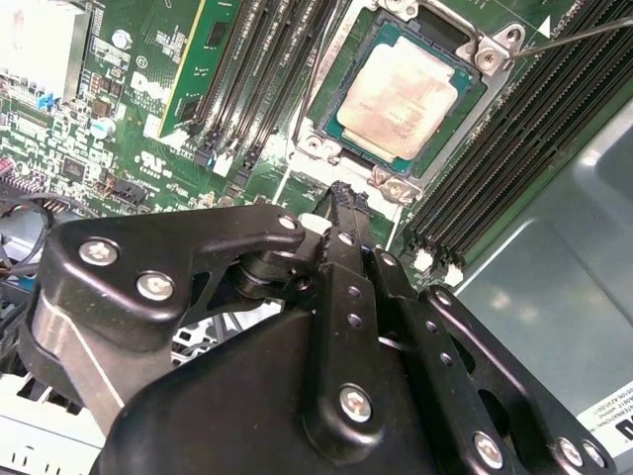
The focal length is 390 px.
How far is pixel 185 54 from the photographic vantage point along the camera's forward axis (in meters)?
0.144

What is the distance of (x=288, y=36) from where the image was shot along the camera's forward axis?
0.167 meters

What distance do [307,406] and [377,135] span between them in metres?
0.143

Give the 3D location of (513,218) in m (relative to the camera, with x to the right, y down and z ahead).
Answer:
(0.106, -0.009, 0.207)

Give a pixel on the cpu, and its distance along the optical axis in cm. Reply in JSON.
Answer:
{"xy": [406, 90], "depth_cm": 17.0}

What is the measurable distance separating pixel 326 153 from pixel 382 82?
4.2 centimetres

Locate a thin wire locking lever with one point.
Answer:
(584,34)

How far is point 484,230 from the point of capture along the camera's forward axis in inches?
8.31

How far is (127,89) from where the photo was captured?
186 mm

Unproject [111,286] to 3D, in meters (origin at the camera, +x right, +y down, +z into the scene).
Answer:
(-0.034, 0.008, 0.065)

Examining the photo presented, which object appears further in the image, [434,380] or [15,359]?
[15,359]

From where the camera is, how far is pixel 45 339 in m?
0.070

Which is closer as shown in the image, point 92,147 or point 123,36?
point 123,36

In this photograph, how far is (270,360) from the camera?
71mm

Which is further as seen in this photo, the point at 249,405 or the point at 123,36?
the point at 123,36

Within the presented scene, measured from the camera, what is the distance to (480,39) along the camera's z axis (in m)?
0.160

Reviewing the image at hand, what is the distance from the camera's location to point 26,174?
215 millimetres

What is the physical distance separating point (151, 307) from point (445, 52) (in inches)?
6.17
